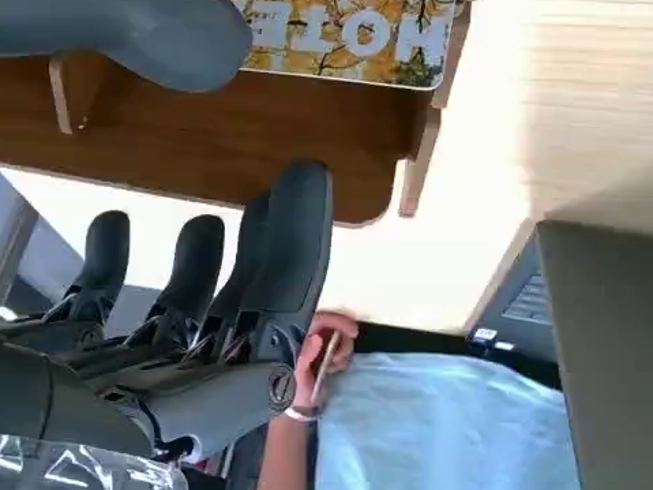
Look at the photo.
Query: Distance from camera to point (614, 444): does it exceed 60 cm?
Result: no
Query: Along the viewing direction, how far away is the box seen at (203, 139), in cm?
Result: approx. 18.9 cm
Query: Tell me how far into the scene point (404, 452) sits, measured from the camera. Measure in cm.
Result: approx. 60.1 cm
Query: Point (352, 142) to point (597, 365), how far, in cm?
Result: approx. 19.2 cm
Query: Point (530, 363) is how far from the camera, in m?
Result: approx. 0.622 m
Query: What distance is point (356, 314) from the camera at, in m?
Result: approx. 0.656 m
